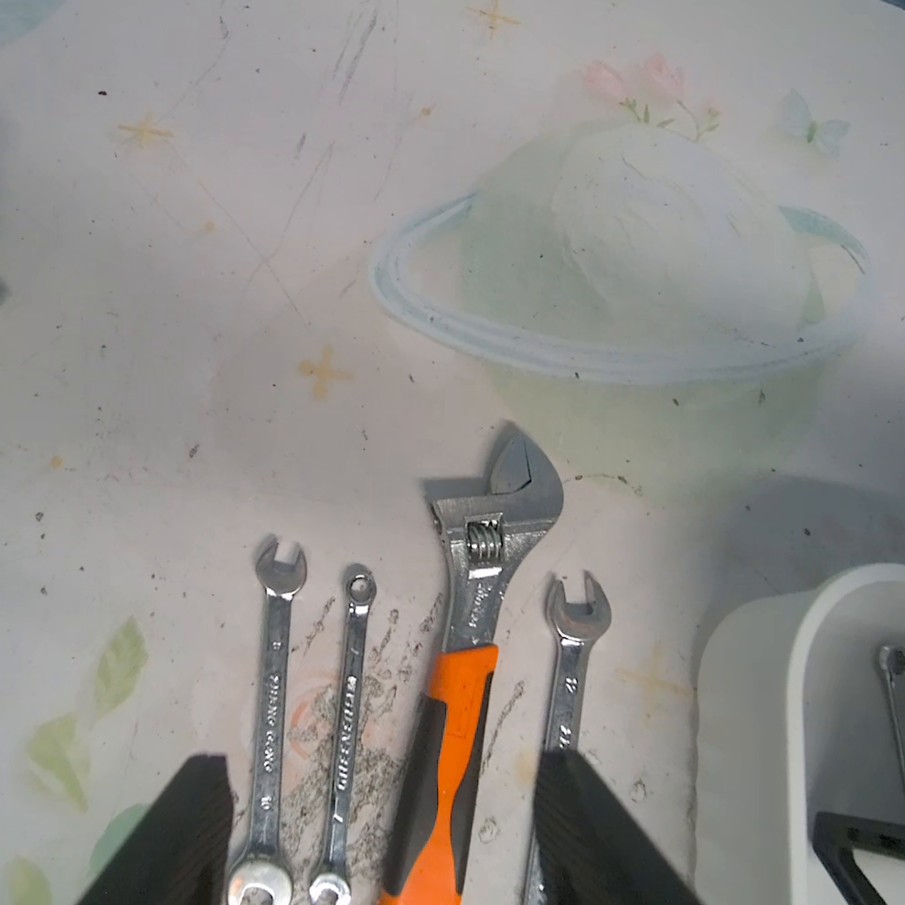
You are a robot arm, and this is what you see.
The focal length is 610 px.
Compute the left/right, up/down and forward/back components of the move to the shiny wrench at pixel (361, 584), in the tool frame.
left by 0.9 centimetres, down by 8.4 centimetres, forward by 13.0 centimetres
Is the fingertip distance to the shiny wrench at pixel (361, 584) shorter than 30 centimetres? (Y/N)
Y
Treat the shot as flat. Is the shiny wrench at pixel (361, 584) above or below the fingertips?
above
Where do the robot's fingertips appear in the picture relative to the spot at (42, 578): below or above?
below
